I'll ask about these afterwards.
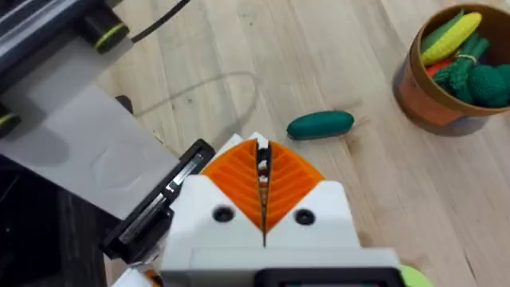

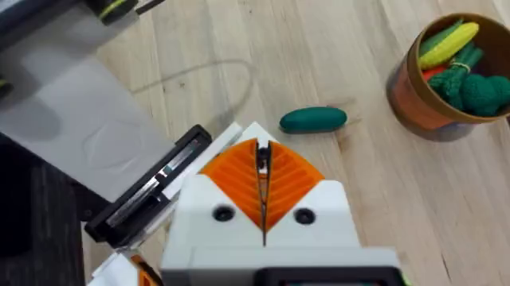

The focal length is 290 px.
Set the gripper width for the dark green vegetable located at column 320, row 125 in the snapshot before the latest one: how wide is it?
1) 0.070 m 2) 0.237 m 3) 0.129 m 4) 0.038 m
4) 0.038 m
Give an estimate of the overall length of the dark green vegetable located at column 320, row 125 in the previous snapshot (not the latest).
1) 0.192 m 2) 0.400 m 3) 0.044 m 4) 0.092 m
4) 0.092 m
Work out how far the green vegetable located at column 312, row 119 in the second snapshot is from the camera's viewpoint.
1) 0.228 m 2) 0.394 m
2) 0.394 m
